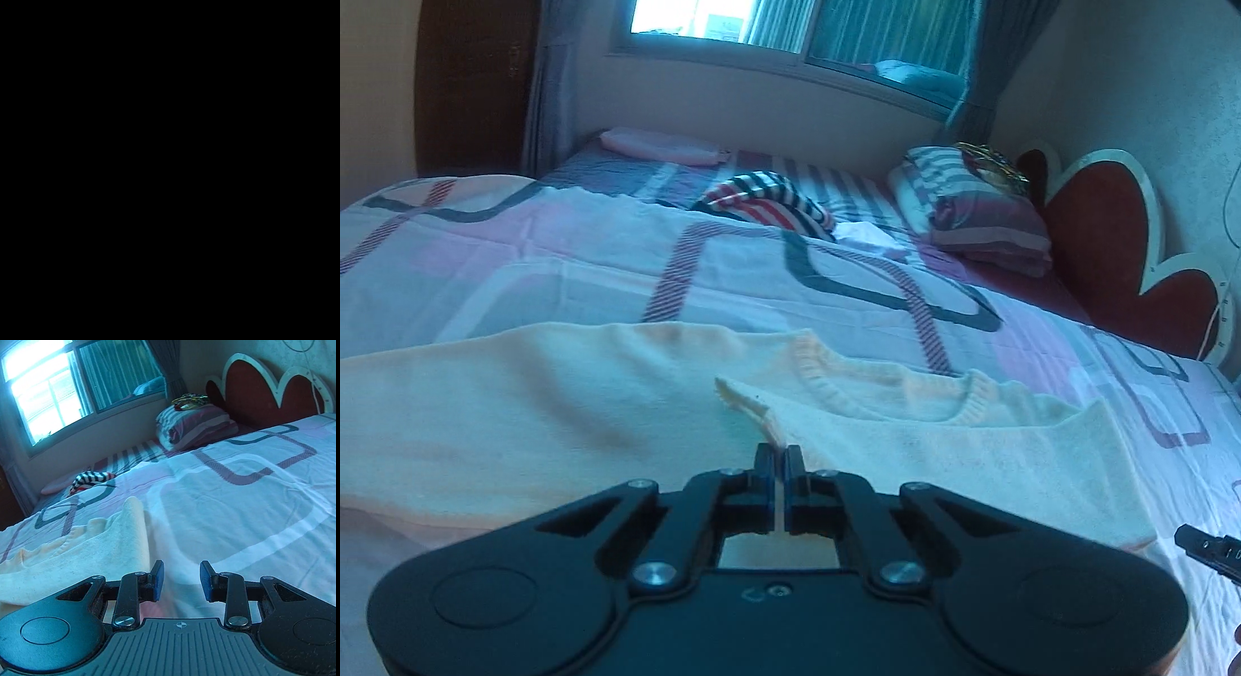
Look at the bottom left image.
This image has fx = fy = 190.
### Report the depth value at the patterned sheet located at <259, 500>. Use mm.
around 258 mm

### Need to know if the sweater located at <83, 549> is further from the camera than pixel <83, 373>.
no

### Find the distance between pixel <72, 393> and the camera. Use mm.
around 1671 mm

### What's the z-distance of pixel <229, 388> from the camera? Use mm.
around 1322 mm

